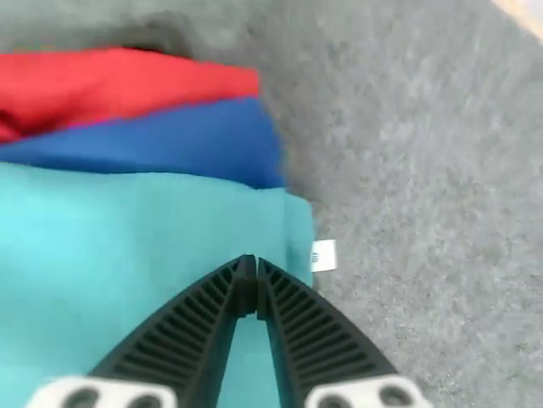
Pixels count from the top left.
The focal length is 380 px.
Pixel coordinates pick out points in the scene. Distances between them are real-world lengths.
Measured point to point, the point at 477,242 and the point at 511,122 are 7 centimeters apart.
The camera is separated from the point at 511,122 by 22 centimeters.
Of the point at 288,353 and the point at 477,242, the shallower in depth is the point at 288,353.
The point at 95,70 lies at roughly 16 centimeters from the camera.
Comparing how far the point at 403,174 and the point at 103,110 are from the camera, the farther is the point at 403,174.
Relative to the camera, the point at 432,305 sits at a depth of 21 centimeters.
